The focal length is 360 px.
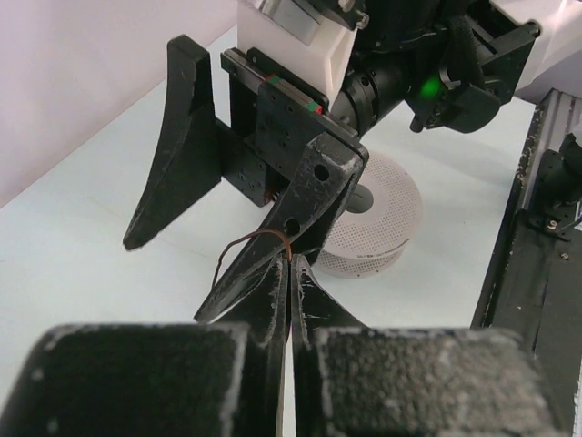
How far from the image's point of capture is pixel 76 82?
59.1 cm

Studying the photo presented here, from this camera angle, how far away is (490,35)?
229 millimetres

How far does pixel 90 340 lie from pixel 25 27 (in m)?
0.64

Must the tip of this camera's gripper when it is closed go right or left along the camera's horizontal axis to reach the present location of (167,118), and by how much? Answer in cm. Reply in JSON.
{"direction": "left", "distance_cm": 6.5}

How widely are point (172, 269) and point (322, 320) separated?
1.557ft

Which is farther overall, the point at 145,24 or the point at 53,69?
the point at 145,24

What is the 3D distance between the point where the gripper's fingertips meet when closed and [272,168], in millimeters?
76

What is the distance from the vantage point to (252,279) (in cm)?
18.9

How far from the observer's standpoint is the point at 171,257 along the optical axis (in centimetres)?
52.6

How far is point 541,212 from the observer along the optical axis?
0.59m

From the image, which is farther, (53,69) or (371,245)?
(53,69)

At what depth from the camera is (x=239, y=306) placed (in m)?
0.09

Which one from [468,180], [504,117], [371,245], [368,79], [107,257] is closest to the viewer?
[368,79]

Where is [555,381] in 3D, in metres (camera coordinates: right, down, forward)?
(0.340, 0.212, 0.451)

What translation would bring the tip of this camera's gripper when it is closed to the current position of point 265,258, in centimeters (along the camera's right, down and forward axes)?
(-1.2, 0.2, 2.6)

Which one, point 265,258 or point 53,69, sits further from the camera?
point 53,69

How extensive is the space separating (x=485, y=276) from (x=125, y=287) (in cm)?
53.2

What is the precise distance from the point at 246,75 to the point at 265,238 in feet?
0.27

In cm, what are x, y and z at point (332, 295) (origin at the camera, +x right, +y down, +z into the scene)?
(5.7, 11.1, 50.6)

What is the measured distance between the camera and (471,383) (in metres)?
0.03

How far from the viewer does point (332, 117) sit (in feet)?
0.51

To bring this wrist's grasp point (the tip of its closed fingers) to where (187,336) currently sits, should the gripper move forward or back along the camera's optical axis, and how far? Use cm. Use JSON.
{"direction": "back", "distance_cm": 11.6}

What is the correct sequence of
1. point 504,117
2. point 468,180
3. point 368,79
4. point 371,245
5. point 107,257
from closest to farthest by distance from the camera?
1. point 368,79
2. point 371,245
3. point 107,257
4. point 468,180
5. point 504,117

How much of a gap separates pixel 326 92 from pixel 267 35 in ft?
0.12

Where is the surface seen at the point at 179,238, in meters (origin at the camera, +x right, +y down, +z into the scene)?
(-0.174, 0.033, 0.543)

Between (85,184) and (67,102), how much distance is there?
0.14 metres

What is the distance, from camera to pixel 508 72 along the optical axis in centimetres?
23.1
